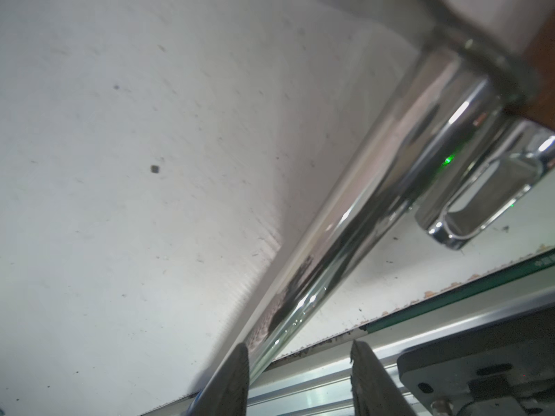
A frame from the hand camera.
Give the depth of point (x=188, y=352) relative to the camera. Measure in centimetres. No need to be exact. It's 17 cm away.
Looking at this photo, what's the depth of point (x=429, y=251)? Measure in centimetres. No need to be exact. Around 9 cm.
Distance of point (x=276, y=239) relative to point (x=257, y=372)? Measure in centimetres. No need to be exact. Straight line: 8 cm.
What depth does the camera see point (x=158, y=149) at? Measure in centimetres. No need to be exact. Roughly 9 cm.
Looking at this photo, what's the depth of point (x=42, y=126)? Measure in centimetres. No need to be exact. Maybe 10 cm.
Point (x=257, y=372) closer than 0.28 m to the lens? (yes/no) Yes.
